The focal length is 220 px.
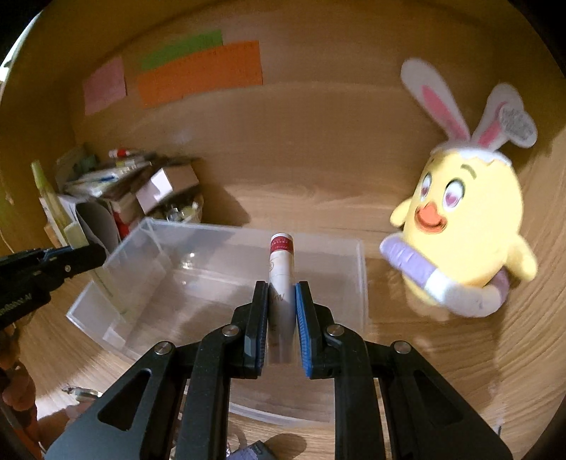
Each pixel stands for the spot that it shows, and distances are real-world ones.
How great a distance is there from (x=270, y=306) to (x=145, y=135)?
0.353 metres

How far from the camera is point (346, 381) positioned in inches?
1.92

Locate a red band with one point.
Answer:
(282,244)

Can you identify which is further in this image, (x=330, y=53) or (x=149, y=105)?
(x=149, y=105)

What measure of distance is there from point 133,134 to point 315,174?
0.319m

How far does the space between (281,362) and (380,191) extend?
0.264 metres

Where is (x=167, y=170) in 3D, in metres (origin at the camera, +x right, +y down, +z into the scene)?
(-0.150, -0.087, 0.260)

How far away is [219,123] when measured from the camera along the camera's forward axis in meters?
0.266

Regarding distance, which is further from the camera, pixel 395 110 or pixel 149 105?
pixel 149 105

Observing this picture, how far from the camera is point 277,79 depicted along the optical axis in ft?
0.711

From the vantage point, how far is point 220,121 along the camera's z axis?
0.264 metres

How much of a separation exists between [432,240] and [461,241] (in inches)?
1.19

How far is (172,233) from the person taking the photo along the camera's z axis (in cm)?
24.4

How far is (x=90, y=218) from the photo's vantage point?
22.6cm

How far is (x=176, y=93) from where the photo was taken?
242 millimetres

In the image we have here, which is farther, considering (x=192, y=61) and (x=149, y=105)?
(x=149, y=105)

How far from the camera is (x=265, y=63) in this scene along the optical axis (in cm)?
20.5

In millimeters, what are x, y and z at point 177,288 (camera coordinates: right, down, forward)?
(-129, 68, 254)
